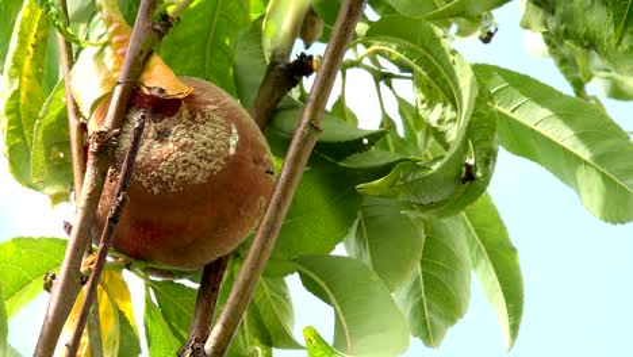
Width across the rotting peach, please. I need it in mm.
62 mm
Can you estimate how far the thin twig located at (72,114) is from the green leaf located at (440,114), in mm?
146 mm
The wilted leaf located at (495,264) and the thin twig located at (72,114): which one is nearer to the camera?
The thin twig
